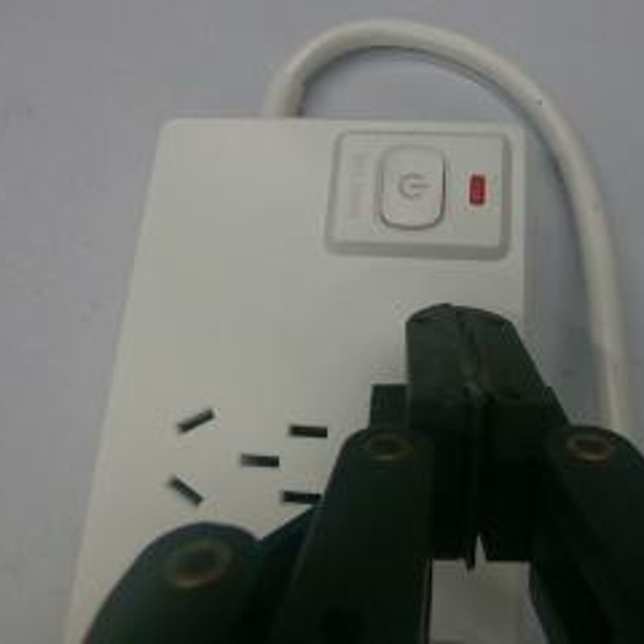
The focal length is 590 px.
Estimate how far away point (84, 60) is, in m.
0.171
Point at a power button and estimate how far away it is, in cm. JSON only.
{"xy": [411, 191], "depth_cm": 12.2}
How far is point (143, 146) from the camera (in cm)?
16.2
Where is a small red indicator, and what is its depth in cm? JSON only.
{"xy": [478, 178], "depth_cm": 12.2}
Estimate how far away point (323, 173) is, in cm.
12.7
